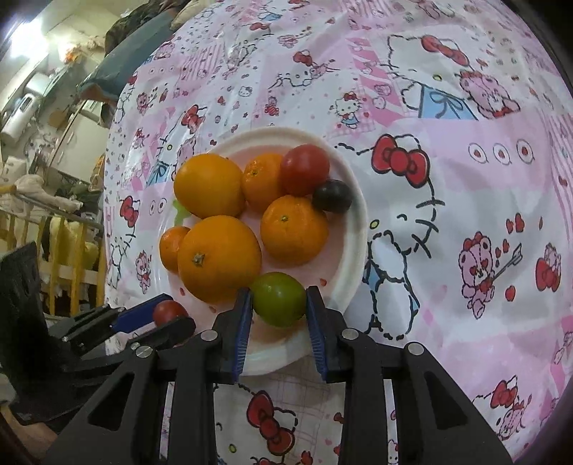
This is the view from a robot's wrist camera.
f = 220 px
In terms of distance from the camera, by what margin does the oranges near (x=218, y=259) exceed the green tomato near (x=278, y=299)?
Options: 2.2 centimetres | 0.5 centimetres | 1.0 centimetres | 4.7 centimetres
2.2 centimetres
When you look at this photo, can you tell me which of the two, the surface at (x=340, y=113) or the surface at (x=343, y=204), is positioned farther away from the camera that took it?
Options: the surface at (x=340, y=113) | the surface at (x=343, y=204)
the surface at (x=340, y=113)
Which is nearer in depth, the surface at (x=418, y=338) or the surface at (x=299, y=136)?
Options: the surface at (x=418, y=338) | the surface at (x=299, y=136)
the surface at (x=418, y=338)
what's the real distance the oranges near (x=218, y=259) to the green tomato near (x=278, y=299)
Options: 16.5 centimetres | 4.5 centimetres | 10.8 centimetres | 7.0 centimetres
4.5 centimetres
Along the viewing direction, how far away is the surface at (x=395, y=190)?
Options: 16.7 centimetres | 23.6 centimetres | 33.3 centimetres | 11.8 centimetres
11.8 centimetres
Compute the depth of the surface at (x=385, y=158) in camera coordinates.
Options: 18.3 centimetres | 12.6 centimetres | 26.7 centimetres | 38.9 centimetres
12.6 centimetres
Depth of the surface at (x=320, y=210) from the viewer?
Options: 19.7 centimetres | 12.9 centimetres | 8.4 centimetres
12.9 centimetres
